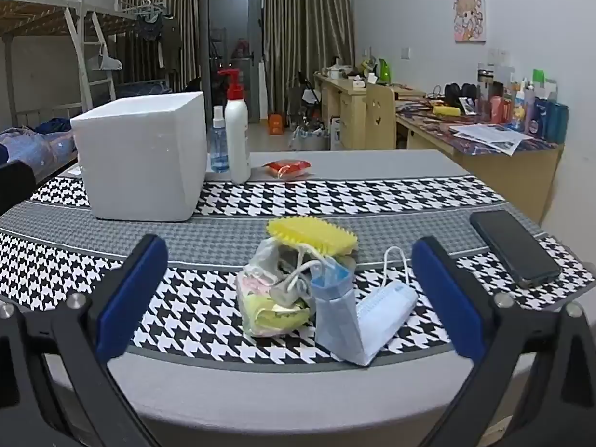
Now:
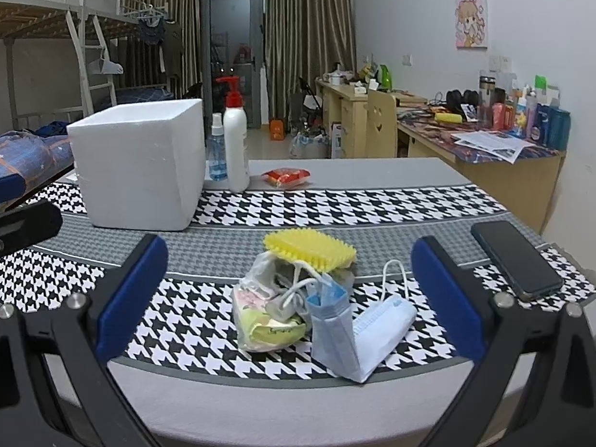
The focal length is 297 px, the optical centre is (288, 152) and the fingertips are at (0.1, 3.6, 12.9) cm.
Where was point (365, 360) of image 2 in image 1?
[368, 343]
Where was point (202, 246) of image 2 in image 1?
[205, 235]
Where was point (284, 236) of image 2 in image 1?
[287, 222]
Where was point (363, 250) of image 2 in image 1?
[364, 238]
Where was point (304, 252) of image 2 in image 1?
[307, 237]
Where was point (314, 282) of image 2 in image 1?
[318, 265]
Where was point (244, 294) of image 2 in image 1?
[248, 281]
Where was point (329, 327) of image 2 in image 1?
[333, 308]
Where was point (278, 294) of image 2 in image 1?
[282, 280]
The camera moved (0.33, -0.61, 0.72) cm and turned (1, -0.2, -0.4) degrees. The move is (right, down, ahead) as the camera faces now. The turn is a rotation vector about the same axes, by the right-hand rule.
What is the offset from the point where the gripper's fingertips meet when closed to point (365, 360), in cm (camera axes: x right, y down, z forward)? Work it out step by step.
Same point in image 1: (368, 343)
Lens distortion: too large to triangulate
Depth by eye ≈ 18.3 cm
Right of the camera ≈ 5.9 cm
Down from the camera ≈ 16.1 cm
From the fingertips = (right, down, depth) − fingertips = (5.9, 16.1, 18.3) − (0.1, 3.6, 12.9) = (5.8, 12.5, 5.4) cm
Between the fingers? no
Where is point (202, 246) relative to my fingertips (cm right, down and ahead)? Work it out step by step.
Same point in image 1: (205, 235)
Lens distortion: small
Without the rotation = (205, 235) rotated by (-1, 0.2, 0.4) degrees = (205, 240)
Disparity in y = 240 − 246 = -6 px, too small to triangulate
Depth by eye ≈ 35.8 cm
Right of the camera ≈ -11.1 cm
Down from the camera ≈ 12.1 cm
From the fingertips = (right, down, depth) − fingertips = (-11.1, 12.1, 35.8) − (0.1, 3.6, 12.9) = (-11.2, 8.5, 22.9) cm
Between the fingers? no
